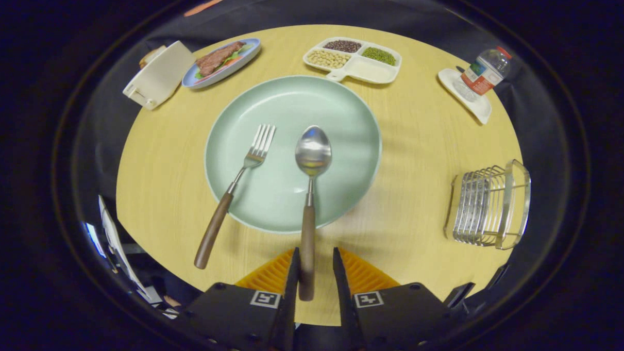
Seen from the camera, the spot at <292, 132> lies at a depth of 195 millimeters.
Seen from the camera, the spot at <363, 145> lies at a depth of 173 millimeters.
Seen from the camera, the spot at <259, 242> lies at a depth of 174 millimeters.
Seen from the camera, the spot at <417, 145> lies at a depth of 181 millimeters.
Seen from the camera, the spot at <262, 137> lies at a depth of 196 millimeters.
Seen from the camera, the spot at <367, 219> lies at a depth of 169 millimeters.
